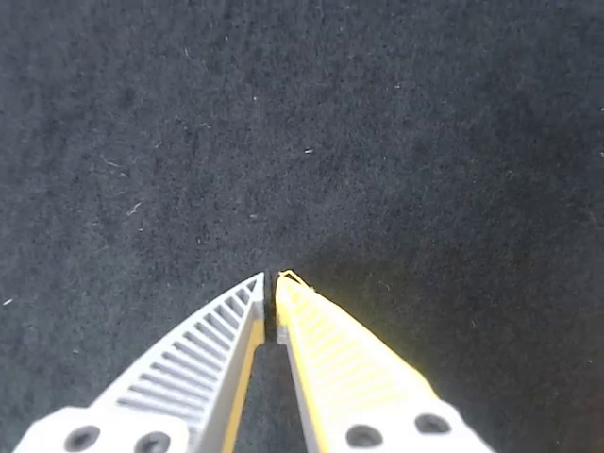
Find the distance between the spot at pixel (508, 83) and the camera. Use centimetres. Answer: Maybe 15 centimetres.
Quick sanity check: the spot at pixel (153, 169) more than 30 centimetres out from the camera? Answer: No
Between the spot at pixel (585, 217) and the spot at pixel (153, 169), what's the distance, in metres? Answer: Approximately 0.15 metres.
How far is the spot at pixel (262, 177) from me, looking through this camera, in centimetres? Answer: I'd say 15 centimetres.
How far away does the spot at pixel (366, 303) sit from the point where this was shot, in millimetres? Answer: It's roughly 148 millimetres from the lens.
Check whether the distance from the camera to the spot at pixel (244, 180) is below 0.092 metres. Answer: No
